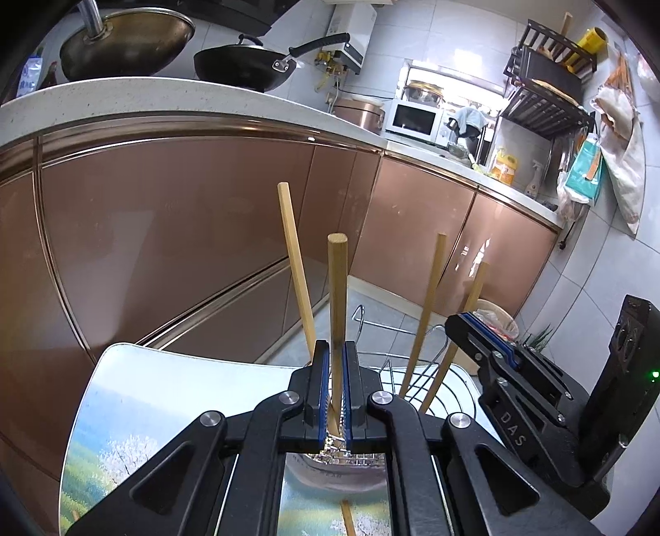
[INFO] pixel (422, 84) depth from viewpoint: 46.9 inches.
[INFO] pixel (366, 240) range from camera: 48.8 inches.
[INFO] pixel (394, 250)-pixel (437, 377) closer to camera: Pixel (437, 377).
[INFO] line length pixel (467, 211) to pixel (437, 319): 22.3 inches.
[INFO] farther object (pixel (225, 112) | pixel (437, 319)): Pixel (437, 319).
